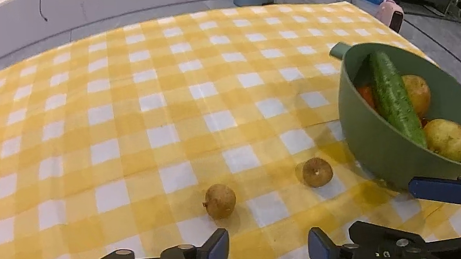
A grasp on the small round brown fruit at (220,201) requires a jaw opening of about 1 in.
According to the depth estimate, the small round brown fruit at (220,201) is 9 in from the camera.
